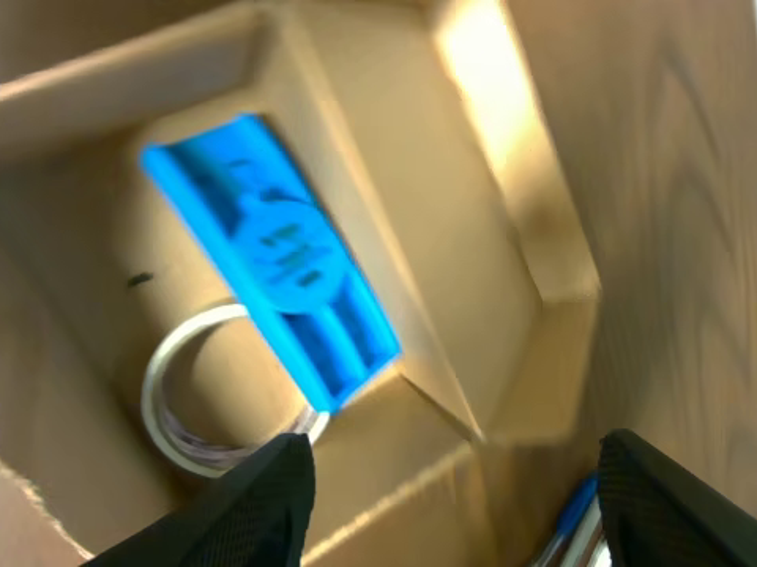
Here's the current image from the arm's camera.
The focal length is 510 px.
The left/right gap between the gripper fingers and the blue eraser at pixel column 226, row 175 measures 104 millimetres left.
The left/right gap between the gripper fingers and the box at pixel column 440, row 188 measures 6 millimetres left.
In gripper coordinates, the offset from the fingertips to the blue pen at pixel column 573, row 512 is 89 millimetres right, 241 millimetres down and 201 millimetres forward.
